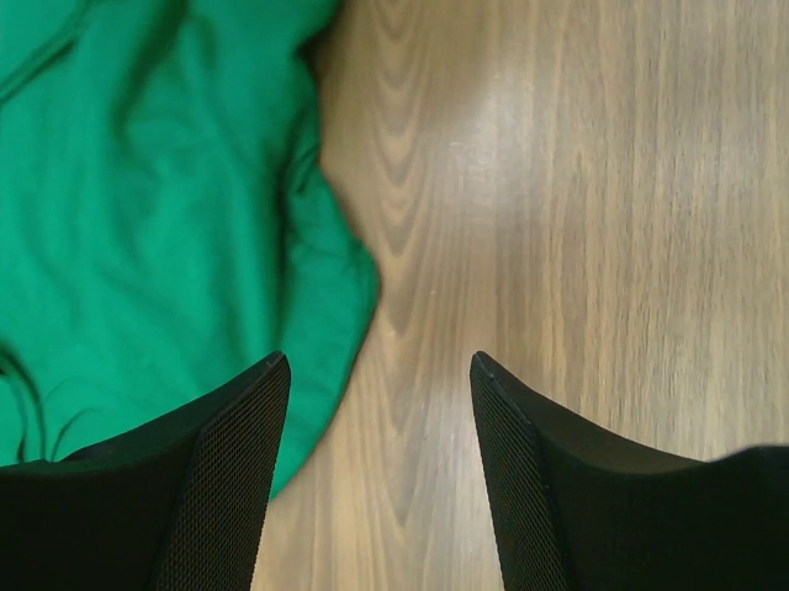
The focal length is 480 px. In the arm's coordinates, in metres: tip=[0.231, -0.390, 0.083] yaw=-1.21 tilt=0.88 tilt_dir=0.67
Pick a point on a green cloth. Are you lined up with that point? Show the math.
Green cloth: at (148, 209)
Where the gripper would land if lowered straight down: (435, 337)
Offset right in the image: about -0.126 m
Offset up in the image: about 0.058 m
Image right, in the arm's axes = (cos(yaw), sin(yaw)) = (cos(-1.21), sin(-1.21)) = (0.353, -0.936)
Image up, in the arm's axes = (-sin(yaw), cos(yaw)) = (0.936, 0.353)
Move = offset right * image right + offset up * image up = -0.126 * (0.353, -0.936) + 0.058 * (0.936, 0.353) = (0.010, 0.138) m
Goal = tip + move = (0.231, -0.390) + (0.010, 0.138) = (0.241, -0.252) m
Distance to move = sqrt(0.010^2 + 0.138^2) = 0.138 m
Lined up (within 0.02 m)? 0.138 >= 0.02, so no
